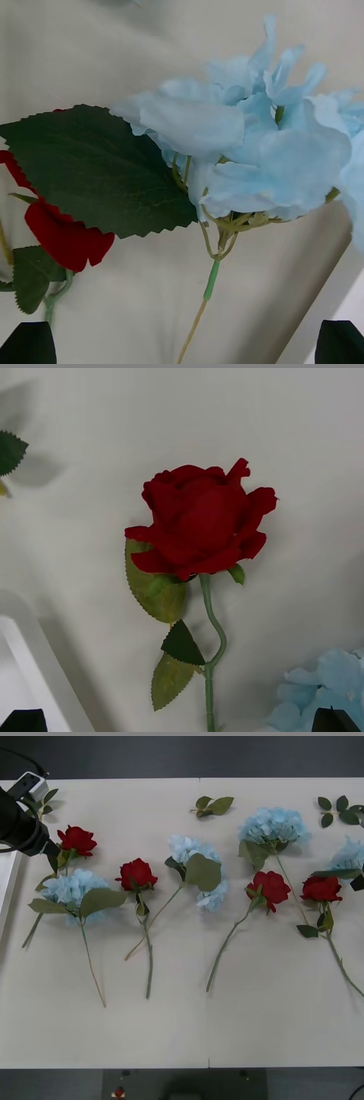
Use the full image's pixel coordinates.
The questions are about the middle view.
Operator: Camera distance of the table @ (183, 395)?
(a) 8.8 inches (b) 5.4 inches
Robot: a
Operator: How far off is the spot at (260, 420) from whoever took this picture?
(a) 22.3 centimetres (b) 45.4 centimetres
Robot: a
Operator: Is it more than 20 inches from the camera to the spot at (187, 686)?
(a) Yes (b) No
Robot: b
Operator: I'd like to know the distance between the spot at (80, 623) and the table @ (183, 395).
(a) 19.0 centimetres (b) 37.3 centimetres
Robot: a
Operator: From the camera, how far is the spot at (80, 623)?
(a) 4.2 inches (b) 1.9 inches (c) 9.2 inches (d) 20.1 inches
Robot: c
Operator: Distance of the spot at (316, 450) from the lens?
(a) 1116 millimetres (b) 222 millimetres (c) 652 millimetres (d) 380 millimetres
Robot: b
